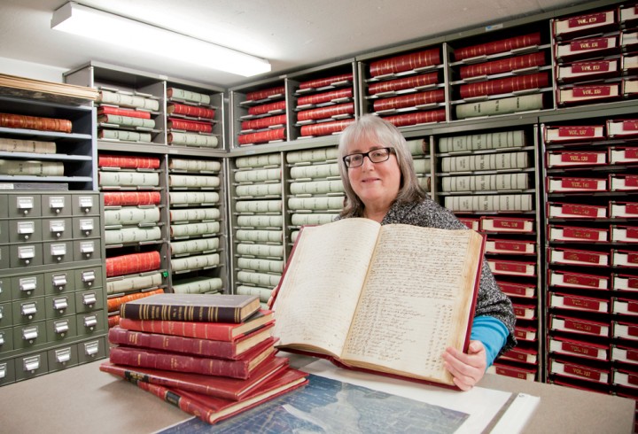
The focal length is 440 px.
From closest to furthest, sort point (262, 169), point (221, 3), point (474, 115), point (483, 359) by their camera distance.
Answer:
point (483, 359) < point (221, 3) < point (474, 115) < point (262, 169)

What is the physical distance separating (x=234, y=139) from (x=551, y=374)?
422cm

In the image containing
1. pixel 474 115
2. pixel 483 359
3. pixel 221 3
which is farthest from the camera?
pixel 474 115

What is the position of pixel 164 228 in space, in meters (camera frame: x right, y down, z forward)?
(-1.72, 0.13, 4.86)

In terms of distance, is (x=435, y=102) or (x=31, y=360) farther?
(x=435, y=102)

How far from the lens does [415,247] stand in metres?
1.11

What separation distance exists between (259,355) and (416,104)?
11.9 feet

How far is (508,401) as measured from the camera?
89 cm

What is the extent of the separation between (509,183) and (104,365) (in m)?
3.37

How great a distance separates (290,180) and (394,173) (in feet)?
11.3

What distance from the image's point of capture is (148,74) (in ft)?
15.1

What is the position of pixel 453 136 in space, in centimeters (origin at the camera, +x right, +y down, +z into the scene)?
(122, -73, 396)

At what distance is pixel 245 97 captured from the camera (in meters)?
5.70

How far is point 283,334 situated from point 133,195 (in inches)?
154

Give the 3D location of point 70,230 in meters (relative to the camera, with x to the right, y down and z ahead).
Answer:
(-2.02, 0.11, 3.56)

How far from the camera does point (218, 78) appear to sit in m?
5.07

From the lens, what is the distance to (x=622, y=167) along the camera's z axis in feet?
10.6

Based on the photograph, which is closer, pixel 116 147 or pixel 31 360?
pixel 31 360

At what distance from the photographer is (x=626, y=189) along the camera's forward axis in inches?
124

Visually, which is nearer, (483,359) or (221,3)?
(483,359)

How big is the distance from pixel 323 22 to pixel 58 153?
268 cm

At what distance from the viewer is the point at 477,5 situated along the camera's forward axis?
11.0ft

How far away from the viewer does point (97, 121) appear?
4.26 metres
